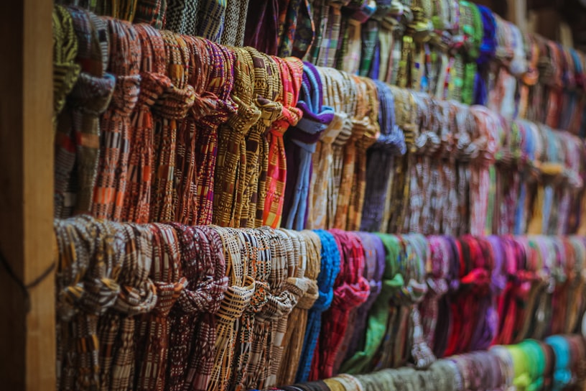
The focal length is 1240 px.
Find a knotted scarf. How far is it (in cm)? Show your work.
Pixel: (118, 121)
Edge pixels: (108, 217), (128, 23)
Apparent size = sqrt((128 - 108)^2 + (217 - 23)^2) = 195 px
Actual size ≈ 40.0 cm
Depth = focal length * actual size / apparent size = 1240 * 40.0 / 195 = 254.4 cm
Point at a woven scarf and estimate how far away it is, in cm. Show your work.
Pixel: (83, 117)
Edge pixels: (67, 215), (95, 15)
Apparent size = sqrt((95 - 67)^2 + (215 - 15)^2) = 202 px
Actual size ≈ 40.2 cm
Depth = focal length * actual size / apparent size = 1240 * 40.2 / 202 = 246.8 cm
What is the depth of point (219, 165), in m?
2.818
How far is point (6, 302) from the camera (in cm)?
230.8
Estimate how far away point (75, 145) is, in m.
2.490
